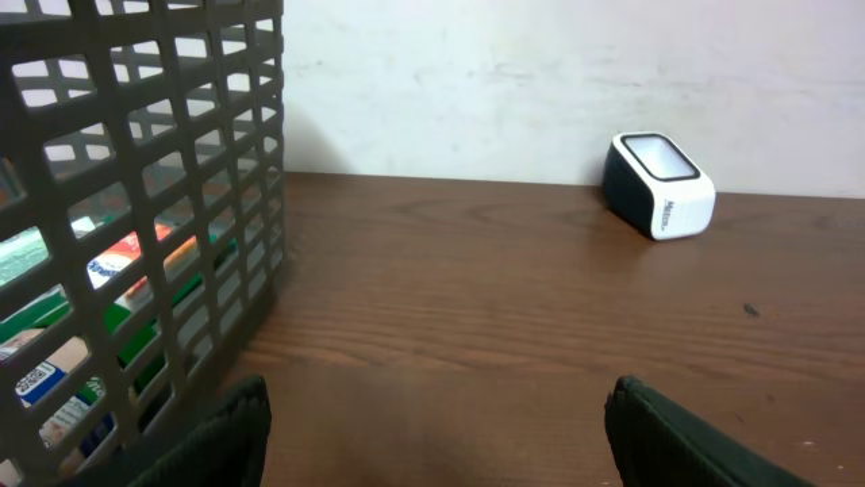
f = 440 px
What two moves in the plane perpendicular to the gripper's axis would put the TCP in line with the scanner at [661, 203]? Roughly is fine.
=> 24cm to the right, 9cm down
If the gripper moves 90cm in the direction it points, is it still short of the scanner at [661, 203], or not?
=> no
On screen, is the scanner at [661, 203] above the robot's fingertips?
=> yes
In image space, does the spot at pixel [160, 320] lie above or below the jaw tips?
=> above
